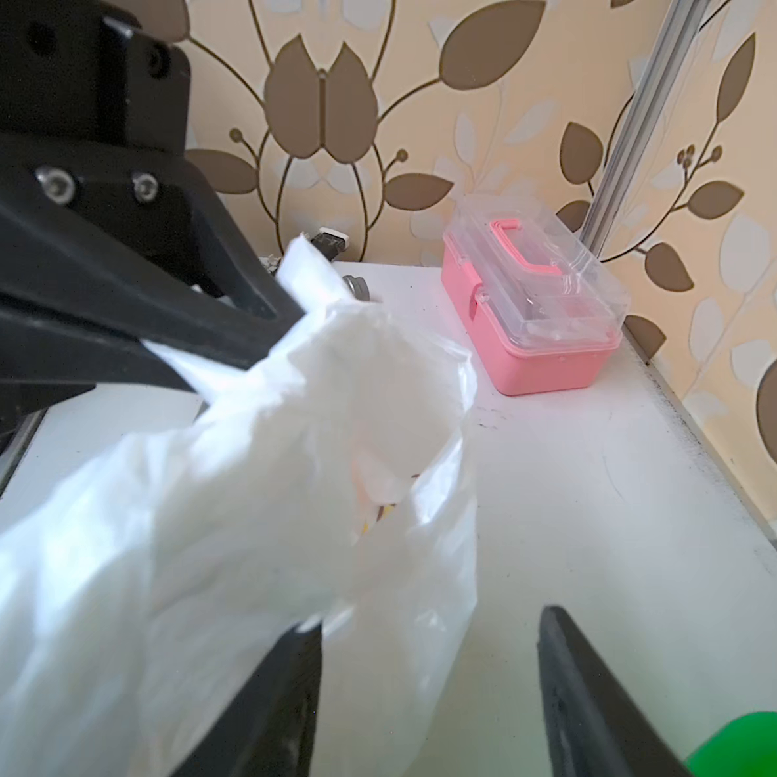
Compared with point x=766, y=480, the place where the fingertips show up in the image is lower.
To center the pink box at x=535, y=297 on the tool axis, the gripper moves 0.118 metres to the right and 0.049 metres down.
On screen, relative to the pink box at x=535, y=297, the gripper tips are lower.
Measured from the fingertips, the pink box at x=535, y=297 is 0.439 metres away.
